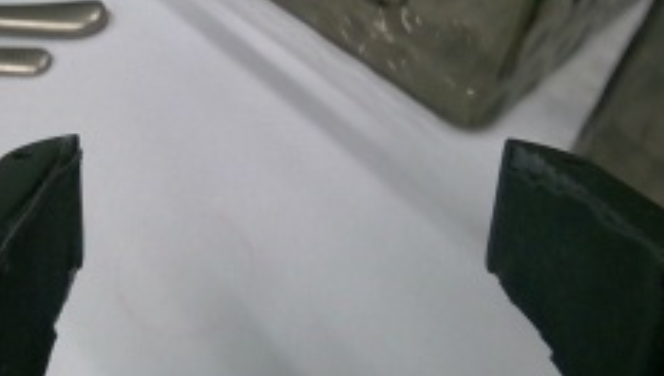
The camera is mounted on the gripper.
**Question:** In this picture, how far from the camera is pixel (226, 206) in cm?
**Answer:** Approx. 18.5cm.

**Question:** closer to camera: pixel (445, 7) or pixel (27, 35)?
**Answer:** Pixel (445, 7).

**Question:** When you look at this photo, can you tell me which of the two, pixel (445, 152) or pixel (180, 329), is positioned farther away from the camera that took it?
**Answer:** Pixel (445, 152).

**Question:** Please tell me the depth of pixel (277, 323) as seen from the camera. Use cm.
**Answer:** Approx. 16.7cm.

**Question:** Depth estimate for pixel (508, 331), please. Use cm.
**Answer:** Approx. 17.0cm.

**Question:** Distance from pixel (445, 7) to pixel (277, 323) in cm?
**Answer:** Approx. 9.8cm.

